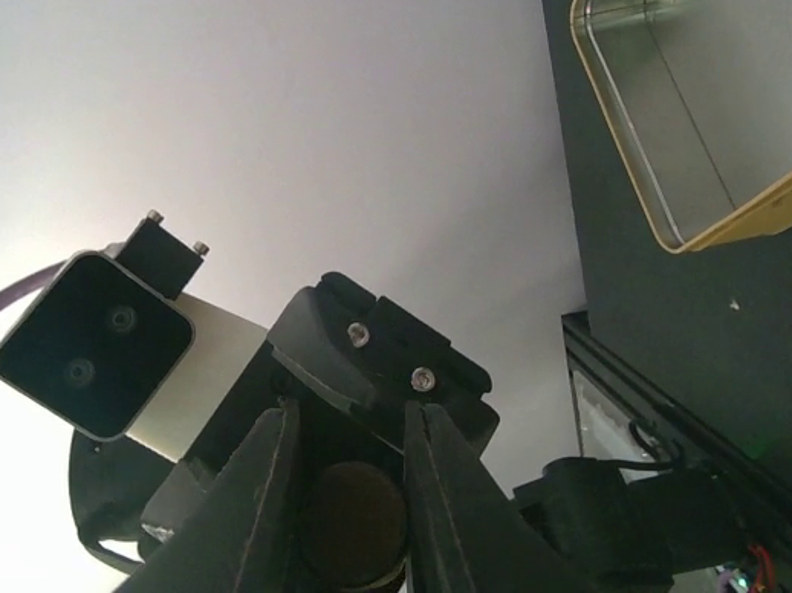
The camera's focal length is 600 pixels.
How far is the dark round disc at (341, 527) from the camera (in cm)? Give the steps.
Actual span: about 1.4 cm
Opposite edges: (303, 527), (405, 527)
Span in the image = 405 - 303 = 102 px
Depth = focal length * actual span / span in the image = 600 * 1.4 / 102 = 8.2 cm
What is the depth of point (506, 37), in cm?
67.3
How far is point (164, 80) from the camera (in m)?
0.673
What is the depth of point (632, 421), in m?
0.565
